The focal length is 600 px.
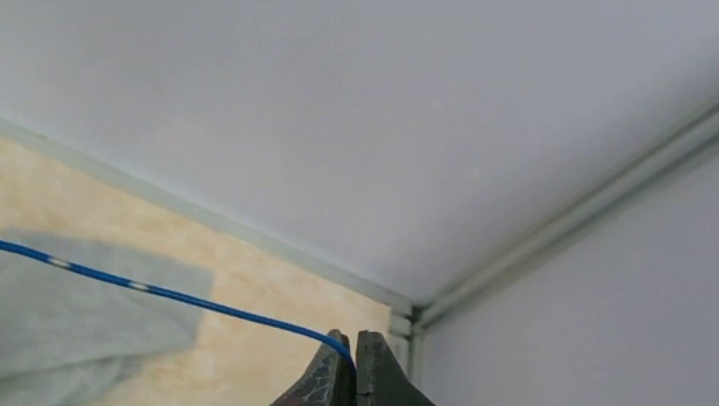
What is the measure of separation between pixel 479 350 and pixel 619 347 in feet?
0.642

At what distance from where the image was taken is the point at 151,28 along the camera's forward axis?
1.715ft

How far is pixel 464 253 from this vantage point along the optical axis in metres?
0.695

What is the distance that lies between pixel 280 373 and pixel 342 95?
11.25 inches

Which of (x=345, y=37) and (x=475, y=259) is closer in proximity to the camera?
(x=345, y=37)

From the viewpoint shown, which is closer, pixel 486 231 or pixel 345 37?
pixel 345 37

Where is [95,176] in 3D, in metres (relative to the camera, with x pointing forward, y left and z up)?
(0.619, 0.271, 0.026)

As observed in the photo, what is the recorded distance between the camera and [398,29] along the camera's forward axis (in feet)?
1.625

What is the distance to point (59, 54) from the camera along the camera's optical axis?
0.554 meters

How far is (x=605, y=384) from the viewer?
0.491m

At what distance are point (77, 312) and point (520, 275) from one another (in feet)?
1.473

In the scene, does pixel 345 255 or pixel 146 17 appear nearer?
pixel 146 17

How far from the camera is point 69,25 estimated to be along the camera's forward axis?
0.530 m

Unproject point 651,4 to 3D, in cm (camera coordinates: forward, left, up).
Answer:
(45.3, -22.0, 14.9)

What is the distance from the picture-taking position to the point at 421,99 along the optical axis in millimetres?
542

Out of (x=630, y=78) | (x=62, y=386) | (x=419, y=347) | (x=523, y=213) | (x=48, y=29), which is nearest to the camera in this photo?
(x=62, y=386)

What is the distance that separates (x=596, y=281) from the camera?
0.557 metres

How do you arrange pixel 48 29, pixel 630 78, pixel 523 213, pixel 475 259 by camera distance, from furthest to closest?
pixel 475 259 > pixel 523 213 > pixel 48 29 > pixel 630 78

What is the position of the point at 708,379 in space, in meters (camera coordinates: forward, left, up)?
(0.415, -0.256, -0.129)

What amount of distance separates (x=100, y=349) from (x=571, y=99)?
0.452 m

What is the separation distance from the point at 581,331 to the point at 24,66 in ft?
1.892

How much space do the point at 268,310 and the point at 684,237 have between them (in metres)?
0.409

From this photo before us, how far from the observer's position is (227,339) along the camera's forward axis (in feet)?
1.945
